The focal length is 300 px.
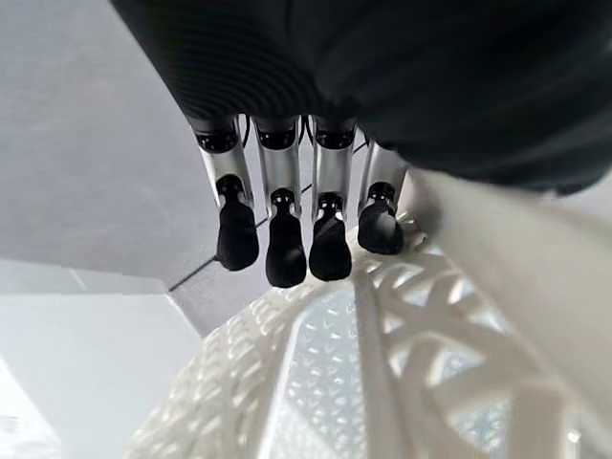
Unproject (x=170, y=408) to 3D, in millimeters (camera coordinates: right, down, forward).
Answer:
(-86, 98, 181)

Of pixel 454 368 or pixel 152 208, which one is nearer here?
pixel 454 368

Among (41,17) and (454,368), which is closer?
(454,368)

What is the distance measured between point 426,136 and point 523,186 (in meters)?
0.04

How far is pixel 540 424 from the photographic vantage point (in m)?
0.08

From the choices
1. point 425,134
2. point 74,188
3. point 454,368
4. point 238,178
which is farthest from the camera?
point 74,188

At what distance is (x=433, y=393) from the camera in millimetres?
96

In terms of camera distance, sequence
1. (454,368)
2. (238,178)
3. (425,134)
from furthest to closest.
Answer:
(238,178)
(454,368)
(425,134)

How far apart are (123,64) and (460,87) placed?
28.13 inches

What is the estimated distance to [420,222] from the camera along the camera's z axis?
14.2 centimetres

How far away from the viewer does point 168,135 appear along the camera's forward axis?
0.56 m

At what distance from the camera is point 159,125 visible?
1.822 ft

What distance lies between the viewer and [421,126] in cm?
6.0

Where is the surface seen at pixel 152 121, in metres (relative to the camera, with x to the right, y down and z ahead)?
(-0.298, -0.231, 0.554)

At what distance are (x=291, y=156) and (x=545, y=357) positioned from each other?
120 mm

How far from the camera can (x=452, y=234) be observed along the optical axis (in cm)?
12.6

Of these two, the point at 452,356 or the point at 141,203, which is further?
the point at 141,203

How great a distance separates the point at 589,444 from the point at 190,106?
137 millimetres

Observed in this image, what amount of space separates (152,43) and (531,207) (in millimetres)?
120

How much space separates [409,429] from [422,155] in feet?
0.26

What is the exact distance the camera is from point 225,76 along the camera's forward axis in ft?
0.20

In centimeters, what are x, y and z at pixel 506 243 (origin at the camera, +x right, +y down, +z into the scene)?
(7.0, -0.1, 10.9)

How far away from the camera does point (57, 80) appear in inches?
20.85
